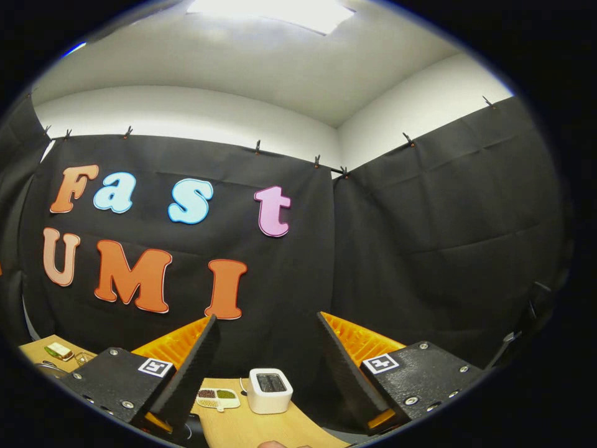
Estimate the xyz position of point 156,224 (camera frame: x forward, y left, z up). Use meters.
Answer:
(0.656, 0.573, 0.002)

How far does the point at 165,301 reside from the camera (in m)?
0.60

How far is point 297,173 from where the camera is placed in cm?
107.0

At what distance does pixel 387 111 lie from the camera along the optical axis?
1.38 m

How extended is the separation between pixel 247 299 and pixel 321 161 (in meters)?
0.99

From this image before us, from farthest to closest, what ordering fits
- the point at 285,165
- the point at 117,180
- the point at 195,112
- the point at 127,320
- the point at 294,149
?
1. the point at 294,149
2. the point at 195,112
3. the point at 285,165
4. the point at 117,180
5. the point at 127,320

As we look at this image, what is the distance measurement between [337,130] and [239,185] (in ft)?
6.12

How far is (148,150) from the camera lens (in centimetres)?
71.2

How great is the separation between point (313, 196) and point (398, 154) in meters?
0.53

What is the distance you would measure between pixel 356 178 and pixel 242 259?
809 mm

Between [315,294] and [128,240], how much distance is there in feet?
2.94

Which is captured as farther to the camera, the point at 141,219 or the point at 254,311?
the point at 254,311

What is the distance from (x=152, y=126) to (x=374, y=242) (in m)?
1.90

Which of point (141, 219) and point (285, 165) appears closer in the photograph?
point (141, 219)

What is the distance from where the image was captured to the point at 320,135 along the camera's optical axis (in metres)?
2.03

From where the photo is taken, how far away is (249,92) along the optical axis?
1.60 m

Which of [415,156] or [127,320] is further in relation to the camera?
[415,156]

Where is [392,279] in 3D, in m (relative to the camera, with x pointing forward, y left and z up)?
(0.760, -0.414, -0.263)

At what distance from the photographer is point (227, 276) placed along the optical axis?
0.76 metres

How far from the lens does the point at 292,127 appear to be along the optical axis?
73.31 inches

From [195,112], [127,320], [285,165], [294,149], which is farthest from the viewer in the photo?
[294,149]

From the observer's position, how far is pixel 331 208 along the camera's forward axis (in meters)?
1.06

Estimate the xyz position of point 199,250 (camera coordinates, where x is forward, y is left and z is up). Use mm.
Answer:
(721, 394, -122)
